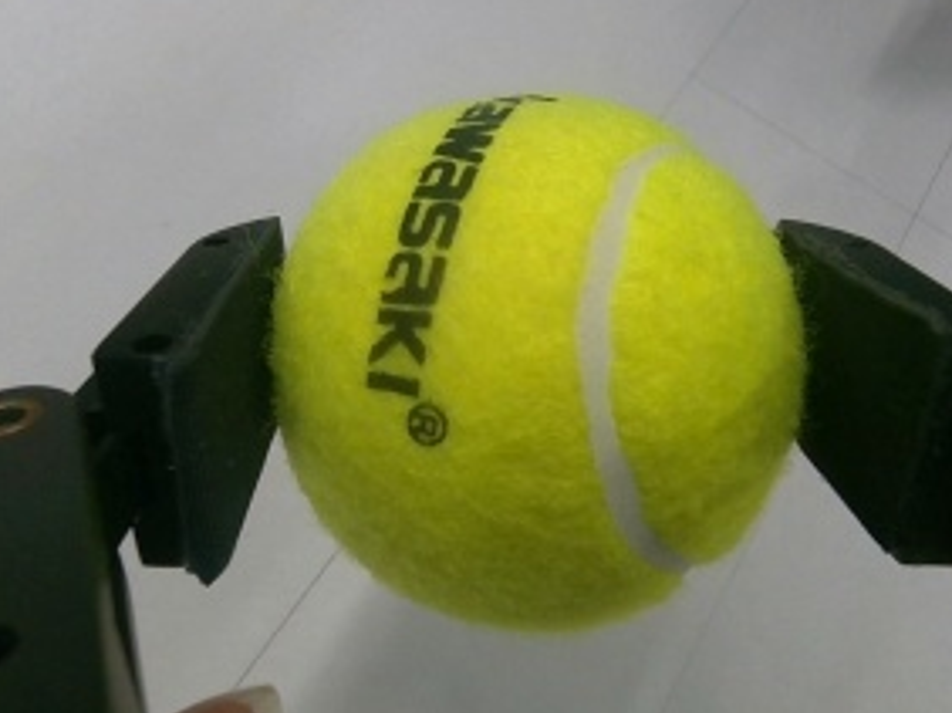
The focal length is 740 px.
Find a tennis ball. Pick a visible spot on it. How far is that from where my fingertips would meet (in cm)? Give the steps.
Where the fingertips would meet: at (512, 303), depth ≈ 10.8 cm
Tennis ball: at (535, 349), depth ≈ 7.6 cm
Ahead = object depth − fingertip depth = 7.6 − 10.8 = -3.2 cm
Right of the fingertips ≈ 0.1 cm
Down from the fingertips ≈ 0.6 cm
Straight-line distance = √(ahead² + right² + down²) = √((-3.2)² + 0.1² + 0.6²) = 3.3 cm
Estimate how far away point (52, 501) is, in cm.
6.3
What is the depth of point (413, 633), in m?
0.187
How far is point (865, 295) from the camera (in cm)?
8.9
